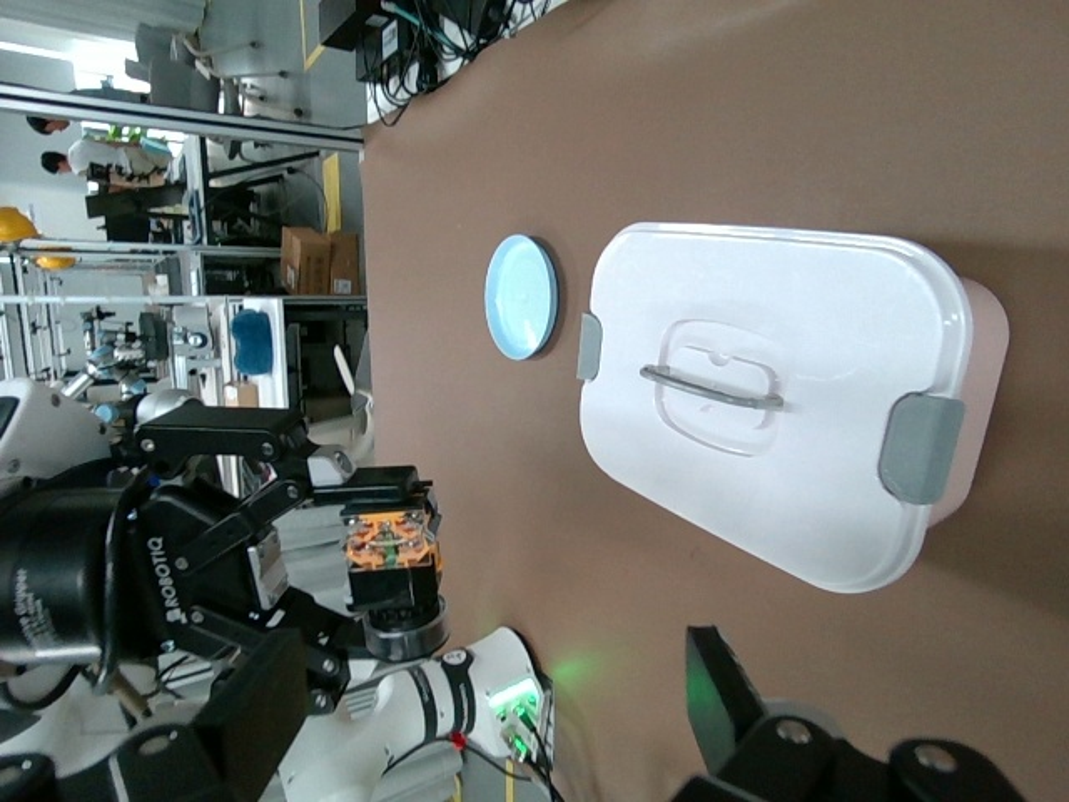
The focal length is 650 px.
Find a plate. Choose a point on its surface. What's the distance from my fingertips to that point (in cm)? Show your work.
Where the fingertips would meet: pixel (495, 639), depth ≈ 16.4 cm
Plate: pixel (521, 276), depth ≈ 96.9 cm
Ahead = object depth - fingertip depth = 96.9 - 16.4 = 80.5 cm
Right of the fingertips ≈ -1.4 cm
Down from the fingertips ≈ -25.0 cm
Total distance = sqrt(ahead^2 + right^2 + down^2) = sqrt(80.5^2 + (-1.4)^2 + (-25.0)^2) = 84.3 cm
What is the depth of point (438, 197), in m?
1.203
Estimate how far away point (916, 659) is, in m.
0.543
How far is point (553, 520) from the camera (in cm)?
98.1
